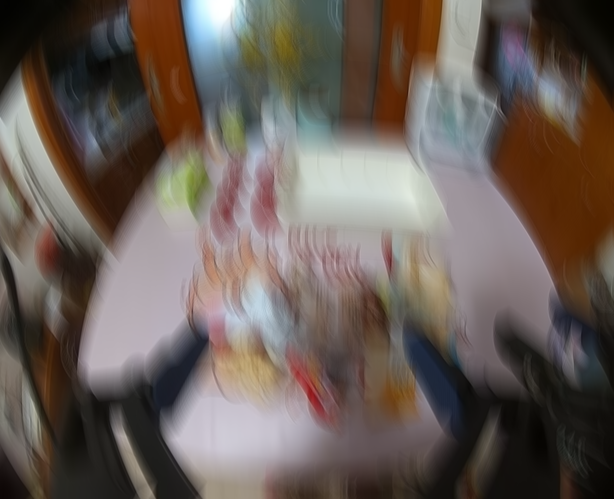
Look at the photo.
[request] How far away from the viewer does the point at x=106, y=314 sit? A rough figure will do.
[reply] Approx. 358 mm
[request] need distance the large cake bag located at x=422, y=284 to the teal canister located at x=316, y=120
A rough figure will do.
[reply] Approx. 534 mm
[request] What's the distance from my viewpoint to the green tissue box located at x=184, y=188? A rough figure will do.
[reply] Approx. 467 mm
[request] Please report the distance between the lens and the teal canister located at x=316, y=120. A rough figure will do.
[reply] Approx. 595 mm
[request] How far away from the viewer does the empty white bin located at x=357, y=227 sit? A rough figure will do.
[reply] Approx. 400 mm
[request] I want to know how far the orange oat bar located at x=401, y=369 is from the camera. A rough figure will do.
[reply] Approx. 270 mm
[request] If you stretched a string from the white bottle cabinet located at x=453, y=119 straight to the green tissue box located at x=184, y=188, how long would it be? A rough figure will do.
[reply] Approx. 748 mm
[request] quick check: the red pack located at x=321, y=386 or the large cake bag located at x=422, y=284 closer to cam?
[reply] The red pack
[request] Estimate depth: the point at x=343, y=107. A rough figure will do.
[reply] Approx. 679 mm
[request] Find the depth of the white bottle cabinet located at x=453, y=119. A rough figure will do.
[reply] Approx. 498 mm
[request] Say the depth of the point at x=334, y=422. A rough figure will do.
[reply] Approx. 258 mm
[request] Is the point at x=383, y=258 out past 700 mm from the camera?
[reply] No
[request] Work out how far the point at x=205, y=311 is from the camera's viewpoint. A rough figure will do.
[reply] Approx. 369 mm
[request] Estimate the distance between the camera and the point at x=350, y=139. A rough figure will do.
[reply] Approx. 695 mm
